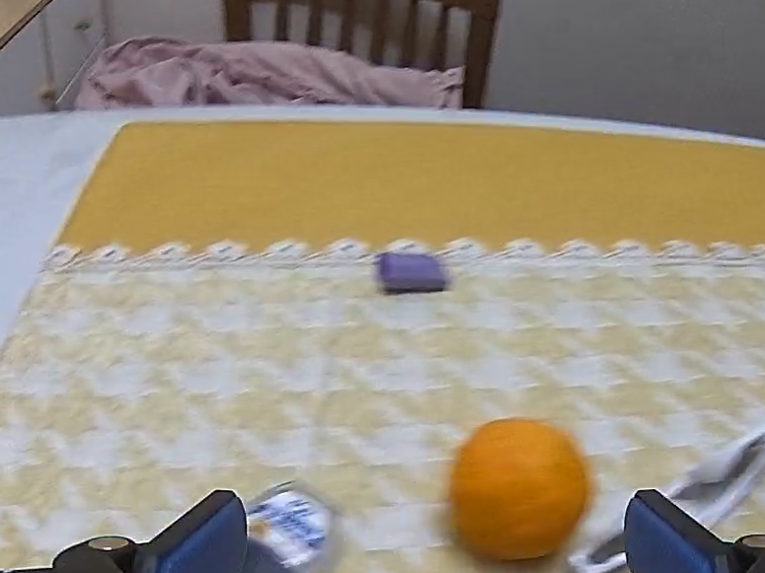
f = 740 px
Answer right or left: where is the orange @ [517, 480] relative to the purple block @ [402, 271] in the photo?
Right

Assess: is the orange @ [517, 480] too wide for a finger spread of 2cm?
Yes

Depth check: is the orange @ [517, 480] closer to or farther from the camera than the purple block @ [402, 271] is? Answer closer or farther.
Closer

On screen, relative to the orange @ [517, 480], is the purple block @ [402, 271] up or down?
Up

